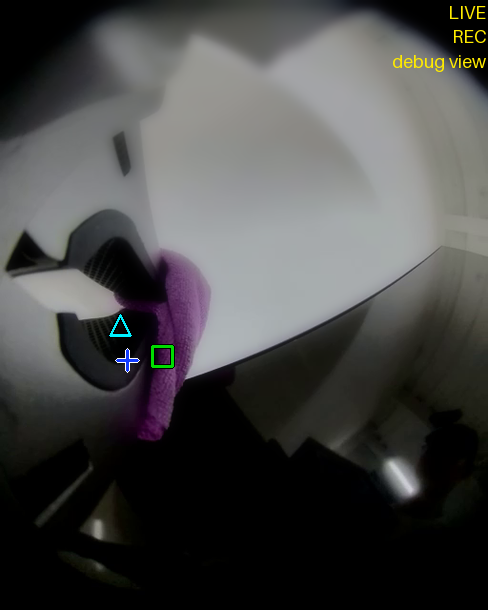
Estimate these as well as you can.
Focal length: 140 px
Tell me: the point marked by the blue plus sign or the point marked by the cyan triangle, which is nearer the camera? The point marked by the blue plus sign.
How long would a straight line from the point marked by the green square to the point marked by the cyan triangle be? About 3.7 centimetres.
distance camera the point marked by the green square About 8.0 centimetres.
